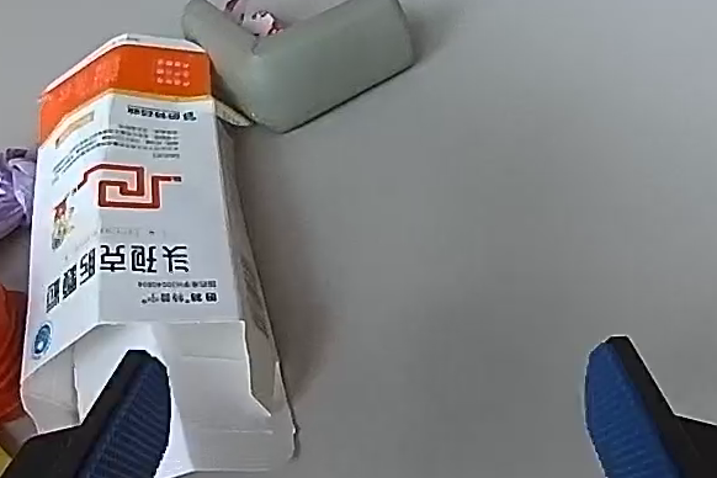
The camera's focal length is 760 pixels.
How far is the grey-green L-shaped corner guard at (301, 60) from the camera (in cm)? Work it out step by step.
Real size ≈ 6.7 cm
Opposite edges: (214, 67), (416, 53)
Size in pixels = sqrt((416 - 214)^2 + (67 - 53)^2) = 202 px
Depth = focal length * real size / size in pixels = 760 * 6.7 / 202 = 25.2 cm
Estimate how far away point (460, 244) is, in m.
0.20
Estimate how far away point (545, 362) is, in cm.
17.5
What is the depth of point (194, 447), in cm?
16.0
